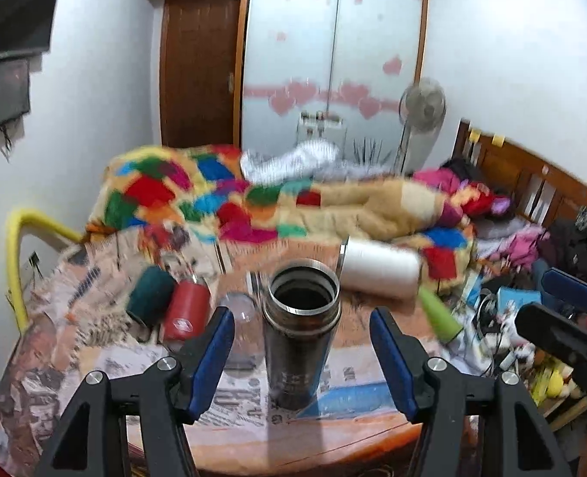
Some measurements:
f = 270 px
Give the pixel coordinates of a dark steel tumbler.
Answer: (300, 334)
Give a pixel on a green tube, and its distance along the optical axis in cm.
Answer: (438, 316), 57.3 centimeters
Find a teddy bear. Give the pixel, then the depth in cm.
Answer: This photo doesn't show any teddy bear.
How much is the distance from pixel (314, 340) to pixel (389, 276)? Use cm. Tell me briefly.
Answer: About 26.7 centimeters, straight-line.
